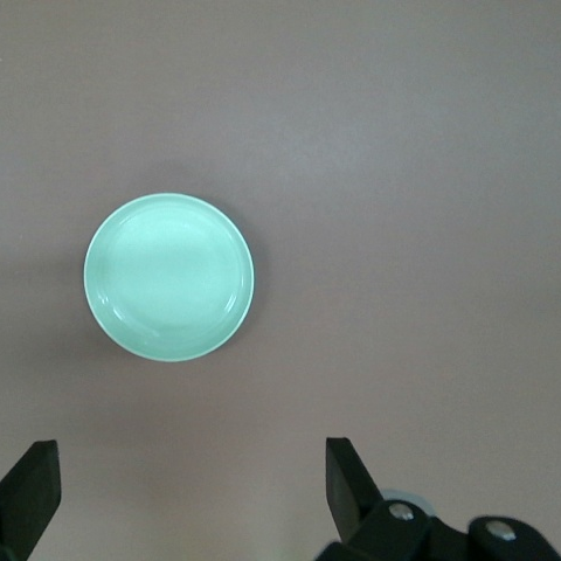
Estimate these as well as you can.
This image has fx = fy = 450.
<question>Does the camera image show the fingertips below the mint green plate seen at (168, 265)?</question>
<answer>Yes.</answer>
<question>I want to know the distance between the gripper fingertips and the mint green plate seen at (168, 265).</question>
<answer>Estimated at 394 mm.</answer>
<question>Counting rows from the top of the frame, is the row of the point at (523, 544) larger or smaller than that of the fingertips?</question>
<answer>The row number is larger for the point at (523, 544).</answer>
